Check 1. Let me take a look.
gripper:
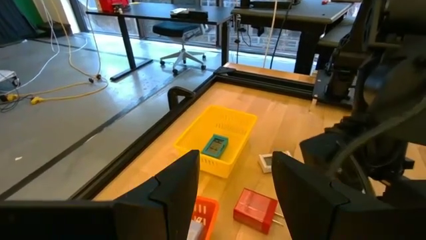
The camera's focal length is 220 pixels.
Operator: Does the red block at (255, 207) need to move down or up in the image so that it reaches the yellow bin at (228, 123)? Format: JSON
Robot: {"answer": "up"}
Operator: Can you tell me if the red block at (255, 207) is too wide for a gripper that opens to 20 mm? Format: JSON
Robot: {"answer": true}
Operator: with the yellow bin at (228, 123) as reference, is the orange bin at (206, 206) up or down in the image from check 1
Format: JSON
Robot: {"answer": "down"}
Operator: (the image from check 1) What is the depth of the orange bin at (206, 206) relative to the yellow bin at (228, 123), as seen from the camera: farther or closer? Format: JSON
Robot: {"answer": "closer"}
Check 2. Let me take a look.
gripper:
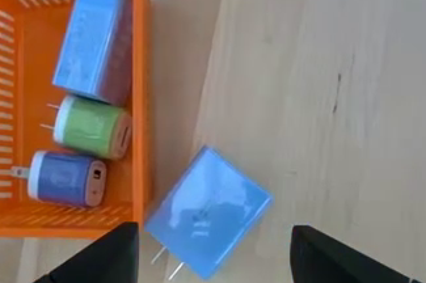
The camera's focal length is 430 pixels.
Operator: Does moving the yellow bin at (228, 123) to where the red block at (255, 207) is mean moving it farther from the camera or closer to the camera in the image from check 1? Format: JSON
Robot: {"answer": "closer"}
